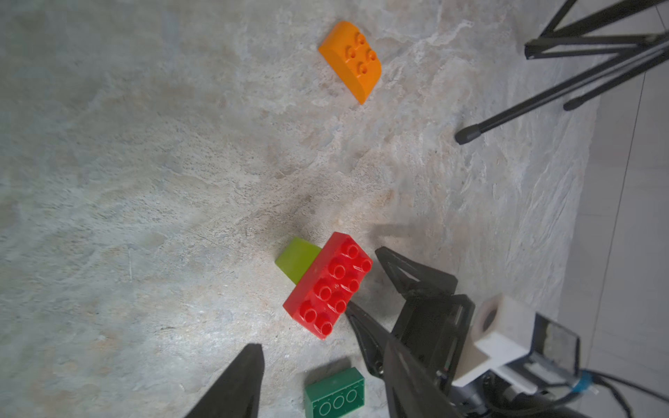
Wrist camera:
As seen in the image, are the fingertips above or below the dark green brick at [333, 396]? Above.
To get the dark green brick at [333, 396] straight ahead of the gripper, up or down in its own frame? Down.
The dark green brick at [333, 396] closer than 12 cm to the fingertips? No.
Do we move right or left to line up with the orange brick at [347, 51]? Right.
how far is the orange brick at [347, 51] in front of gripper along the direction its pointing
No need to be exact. Around 18 cm.
